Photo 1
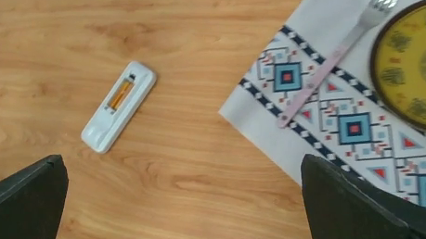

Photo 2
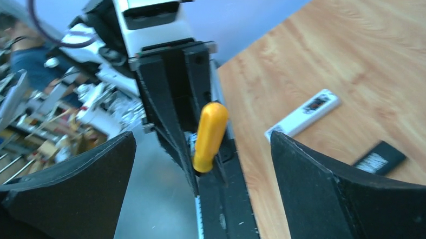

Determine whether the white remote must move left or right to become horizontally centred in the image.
left

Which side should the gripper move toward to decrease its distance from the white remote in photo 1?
left

